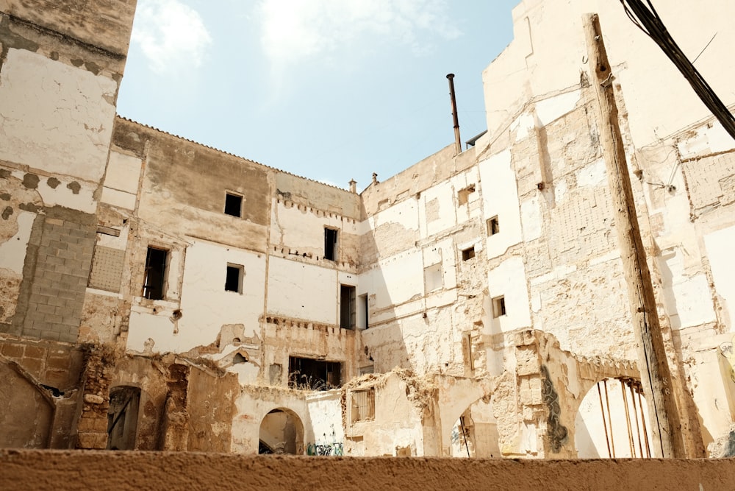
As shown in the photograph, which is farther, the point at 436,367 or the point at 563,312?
the point at 436,367

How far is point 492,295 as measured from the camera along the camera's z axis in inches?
687

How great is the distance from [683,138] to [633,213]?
7.46 metres

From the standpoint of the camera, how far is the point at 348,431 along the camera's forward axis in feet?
48.8

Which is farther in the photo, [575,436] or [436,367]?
[436,367]

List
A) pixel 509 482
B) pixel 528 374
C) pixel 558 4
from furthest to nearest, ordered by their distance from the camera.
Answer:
pixel 558 4
pixel 528 374
pixel 509 482

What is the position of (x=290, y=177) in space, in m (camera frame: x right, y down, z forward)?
(-2.90, -2.58, 22.27)

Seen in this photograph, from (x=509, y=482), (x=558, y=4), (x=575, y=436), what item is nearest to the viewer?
(x=509, y=482)

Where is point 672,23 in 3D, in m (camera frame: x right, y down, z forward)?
(7.26, -5.26, 14.02)

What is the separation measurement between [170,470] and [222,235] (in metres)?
18.5

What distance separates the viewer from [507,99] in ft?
60.9

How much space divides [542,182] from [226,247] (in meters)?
10.3

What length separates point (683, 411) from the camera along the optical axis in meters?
11.9

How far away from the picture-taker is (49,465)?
5.14 feet

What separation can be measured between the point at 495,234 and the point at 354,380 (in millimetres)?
6214

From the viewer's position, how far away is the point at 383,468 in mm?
2182

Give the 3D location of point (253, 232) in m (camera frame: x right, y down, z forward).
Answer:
(-3.96, -0.43, 20.45)

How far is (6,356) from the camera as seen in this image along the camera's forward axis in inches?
431

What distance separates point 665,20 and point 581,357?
838 cm

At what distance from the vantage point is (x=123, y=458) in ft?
5.53

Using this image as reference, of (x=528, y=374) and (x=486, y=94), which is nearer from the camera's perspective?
(x=528, y=374)

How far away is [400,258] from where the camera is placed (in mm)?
20969

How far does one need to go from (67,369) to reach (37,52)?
23.3ft
